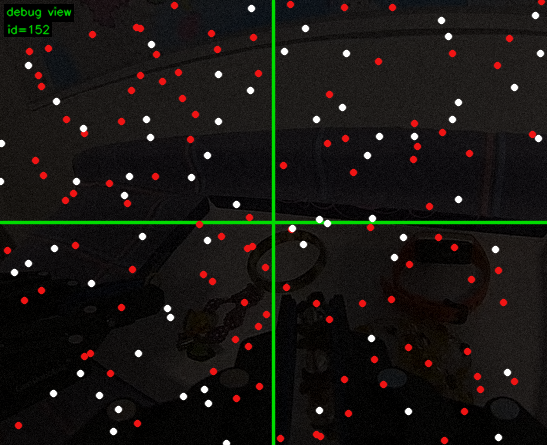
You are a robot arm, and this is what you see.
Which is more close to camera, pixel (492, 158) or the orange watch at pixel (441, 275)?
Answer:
It looks like the orange watch at pixel (441, 275) is nearer.
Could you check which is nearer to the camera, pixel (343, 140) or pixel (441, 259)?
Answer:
The closer one is pixel (441, 259).
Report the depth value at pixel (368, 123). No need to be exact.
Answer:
The camera is 13 inches from pixel (368, 123).
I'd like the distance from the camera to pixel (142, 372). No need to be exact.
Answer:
It's roughly 10 inches from the lens.
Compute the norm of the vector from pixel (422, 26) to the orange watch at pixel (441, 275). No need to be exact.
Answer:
The distance is about 8 inches.
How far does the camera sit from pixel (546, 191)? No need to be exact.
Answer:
Around 10 inches.
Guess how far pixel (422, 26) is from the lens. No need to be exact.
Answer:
Pixel (422, 26) sits about 10 inches away.
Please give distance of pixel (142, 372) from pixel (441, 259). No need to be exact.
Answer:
The distance is about 9 inches.
